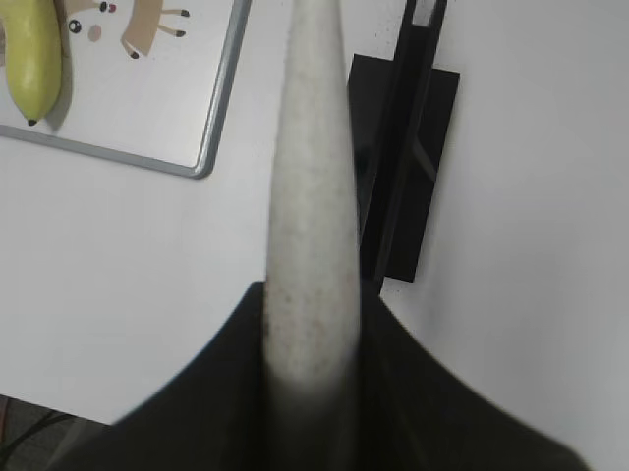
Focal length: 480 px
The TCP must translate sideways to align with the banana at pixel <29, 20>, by 19.3cm to the left.
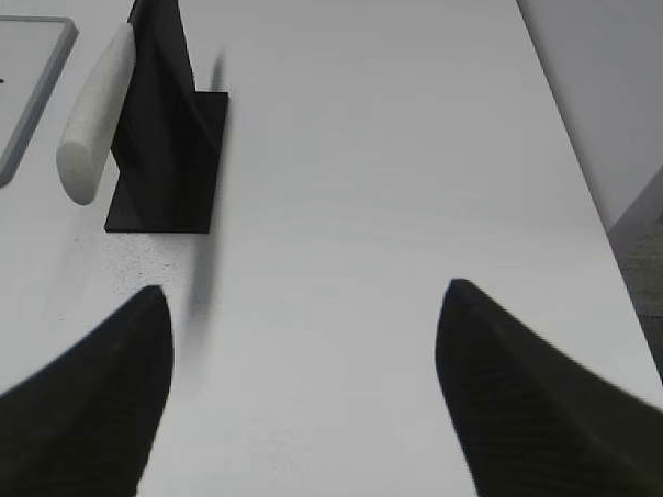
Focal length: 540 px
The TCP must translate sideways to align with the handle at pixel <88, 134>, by 10.3cm to the left.
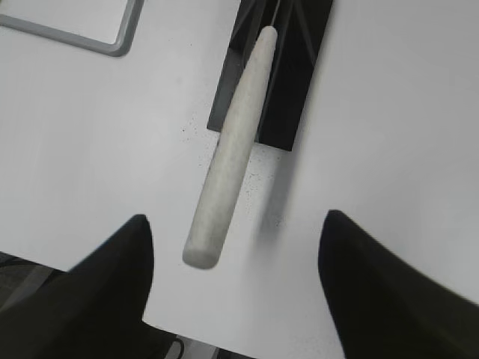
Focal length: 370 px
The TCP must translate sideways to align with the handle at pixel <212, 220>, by 1.1cm to the left.
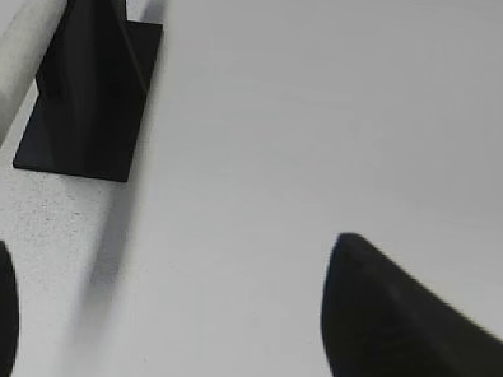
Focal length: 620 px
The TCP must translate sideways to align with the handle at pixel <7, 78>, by 6.8cm to the left.
